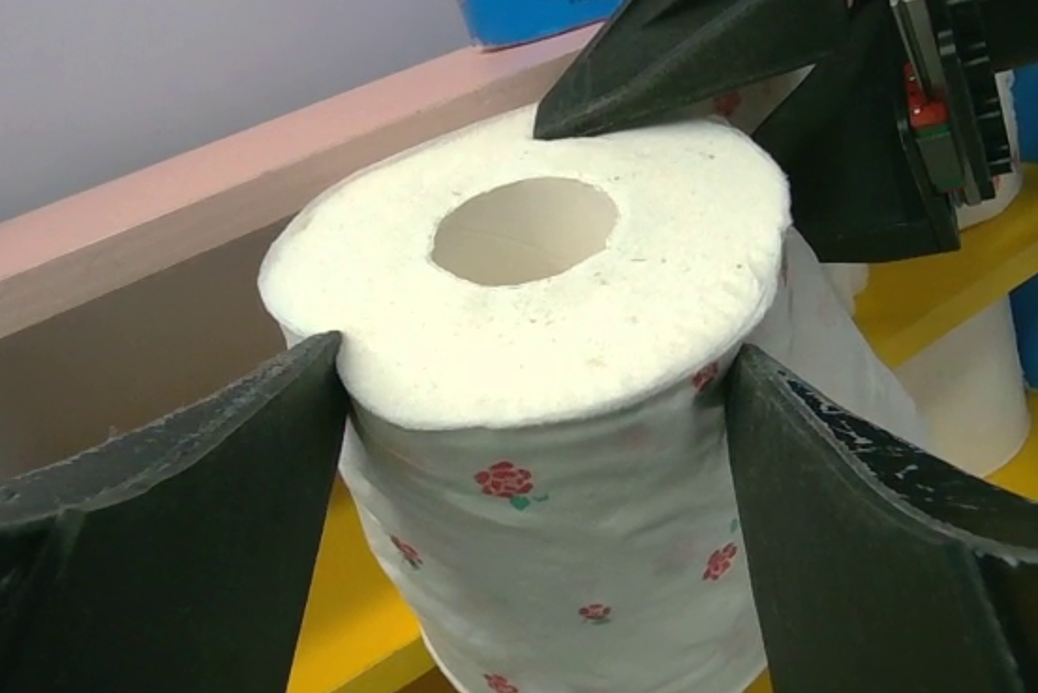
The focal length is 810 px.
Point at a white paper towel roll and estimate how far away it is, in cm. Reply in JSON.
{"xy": [547, 506], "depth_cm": 13.0}
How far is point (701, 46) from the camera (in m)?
0.172
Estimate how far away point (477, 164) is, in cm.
18.7
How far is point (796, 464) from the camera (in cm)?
10.0
